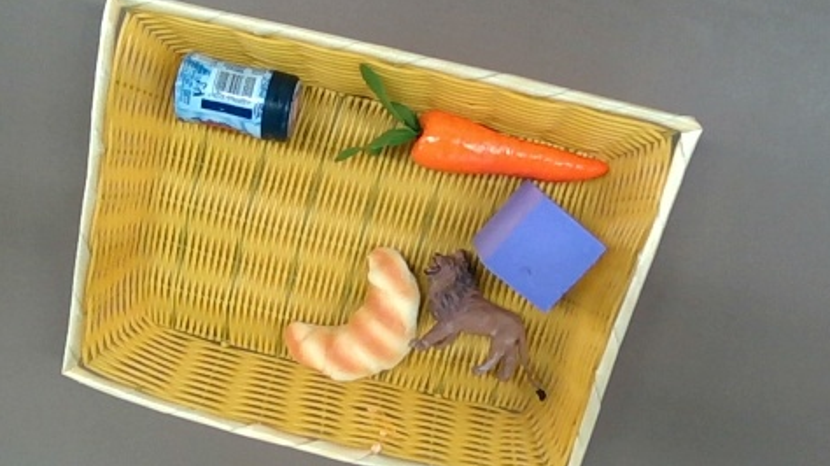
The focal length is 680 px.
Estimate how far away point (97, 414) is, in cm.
57.0
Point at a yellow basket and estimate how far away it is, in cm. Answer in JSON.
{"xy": [221, 237], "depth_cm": 52.3}
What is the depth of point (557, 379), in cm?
51.9
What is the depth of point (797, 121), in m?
0.481
